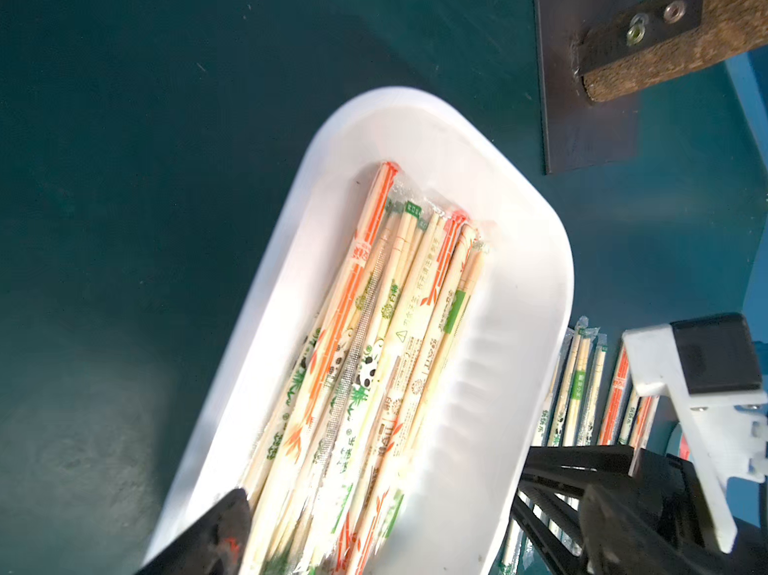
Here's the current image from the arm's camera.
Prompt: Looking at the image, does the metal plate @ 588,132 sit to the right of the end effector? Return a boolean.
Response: true

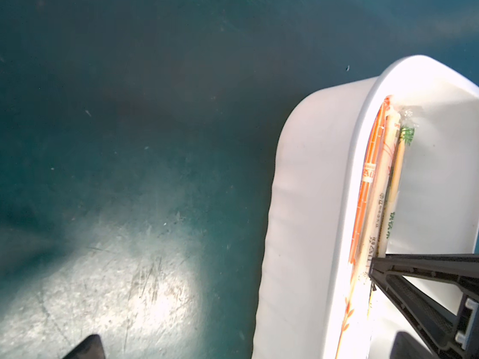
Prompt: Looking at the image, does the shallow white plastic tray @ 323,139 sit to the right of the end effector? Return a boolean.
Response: true

